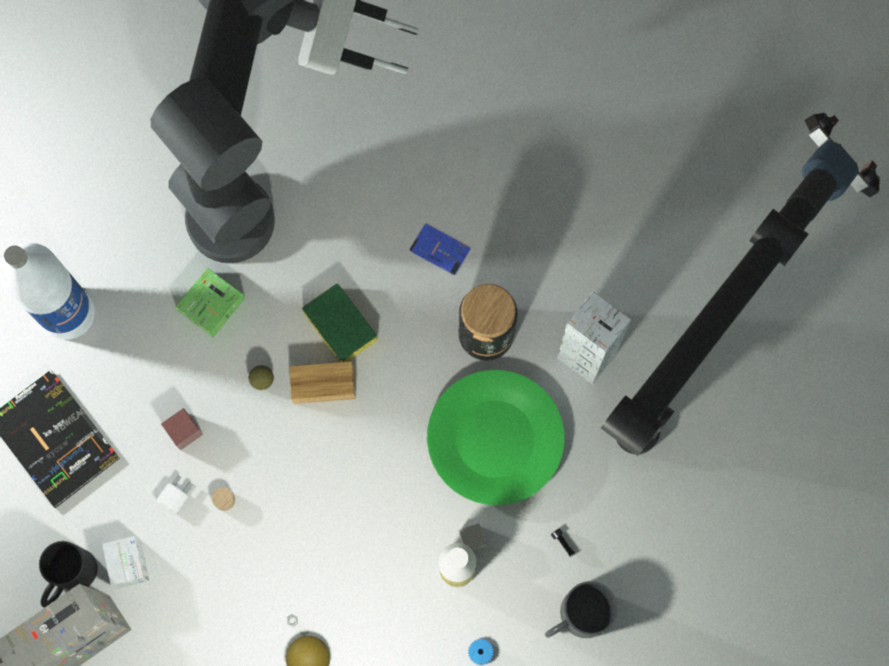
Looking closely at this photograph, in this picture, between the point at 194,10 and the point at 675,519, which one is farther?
the point at 194,10

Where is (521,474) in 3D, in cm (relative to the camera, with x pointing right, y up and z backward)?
(12.0, -22.1, -238.1)

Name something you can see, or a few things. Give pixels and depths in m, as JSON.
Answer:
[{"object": "mug", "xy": [587, 610], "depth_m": 2.332}, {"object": "cylinder", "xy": [223, 499], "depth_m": 2.357}]

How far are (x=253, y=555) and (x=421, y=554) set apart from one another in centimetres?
26.0

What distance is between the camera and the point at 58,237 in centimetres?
248.8

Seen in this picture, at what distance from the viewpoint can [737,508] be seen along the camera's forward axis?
237.4 centimetres

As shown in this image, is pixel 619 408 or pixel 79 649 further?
pixel 79 649

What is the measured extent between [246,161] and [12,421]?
59.7 centimetres

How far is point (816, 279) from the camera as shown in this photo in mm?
2466

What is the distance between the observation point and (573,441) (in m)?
2.401

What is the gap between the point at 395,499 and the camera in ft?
7.805

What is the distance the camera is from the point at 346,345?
240.9 centimetres

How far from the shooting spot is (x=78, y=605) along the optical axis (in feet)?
7.024

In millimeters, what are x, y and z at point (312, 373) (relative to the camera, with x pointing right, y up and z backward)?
(-206, -63, -2392)

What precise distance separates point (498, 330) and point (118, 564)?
67.3 cm

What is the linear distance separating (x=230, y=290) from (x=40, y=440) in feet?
1.235

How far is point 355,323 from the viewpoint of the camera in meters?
2.418

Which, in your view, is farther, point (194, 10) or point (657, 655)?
point (194, 10)
